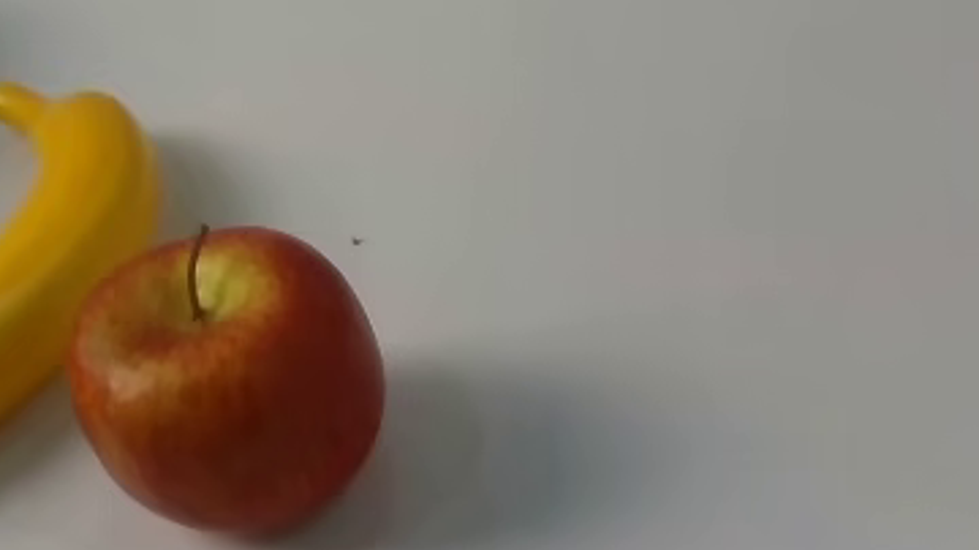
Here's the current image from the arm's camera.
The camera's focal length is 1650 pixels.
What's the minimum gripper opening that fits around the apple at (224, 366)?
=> To grasp the apple at (224, 366), the gripper must open about 7.6 centimeters.
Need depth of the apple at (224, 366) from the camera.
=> The range from the camera to the apple at (224, 366) is 41.7 centimeters.
